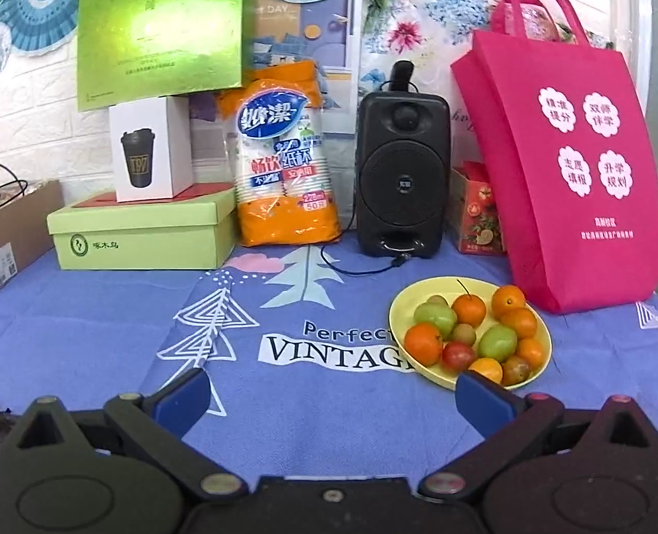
- Is the spot at (120,326) less than 70 cm from the camera?
- Yes.
- How far does the camera sit from the spot at (42,249) (centimeters)?
- About 55.2 cm.
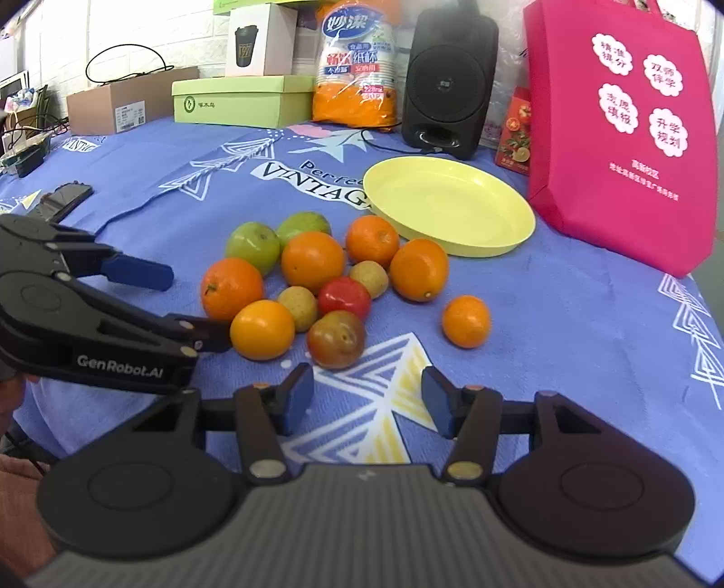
- Is the spot at (322,52) less than 20 cm from the camera?
- No.
- How far does the camera sit from the spot at (168,36) (centimeters)?
- About 59.4 cm.
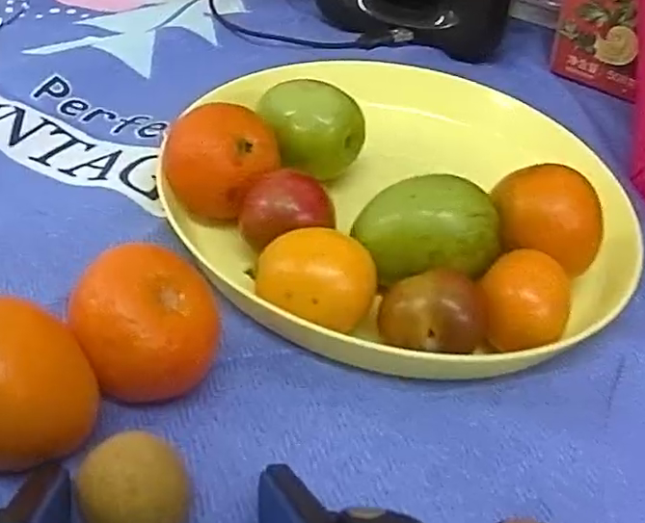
- Is the spot at (438,255) less than 9.4 cm from the camera?
- No.
- How far does the camera sit from the spot at (546,243) (centimeters)?
- About 22.8 cm.
